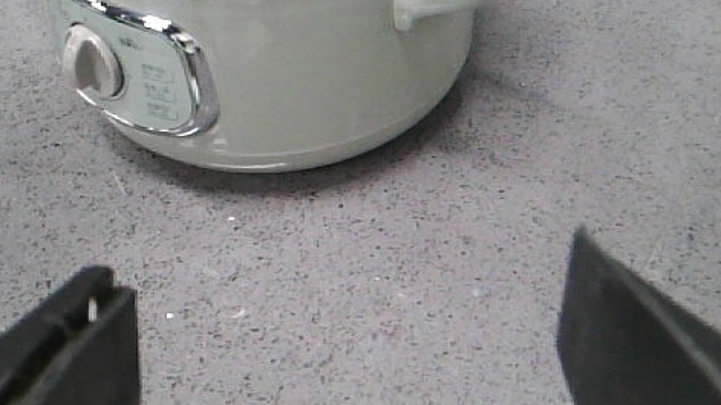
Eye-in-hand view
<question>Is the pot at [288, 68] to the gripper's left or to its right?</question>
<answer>Left.</answer>
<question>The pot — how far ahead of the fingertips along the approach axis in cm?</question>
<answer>23.9 cm.</answer>
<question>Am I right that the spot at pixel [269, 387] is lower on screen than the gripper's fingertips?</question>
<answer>Yes.</answer>
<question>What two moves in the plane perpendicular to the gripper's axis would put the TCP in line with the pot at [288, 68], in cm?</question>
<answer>Left by 2.4 cm / down by 3.6 cm.</answer>
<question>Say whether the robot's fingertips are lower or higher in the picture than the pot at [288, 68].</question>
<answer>Lower.</answer>
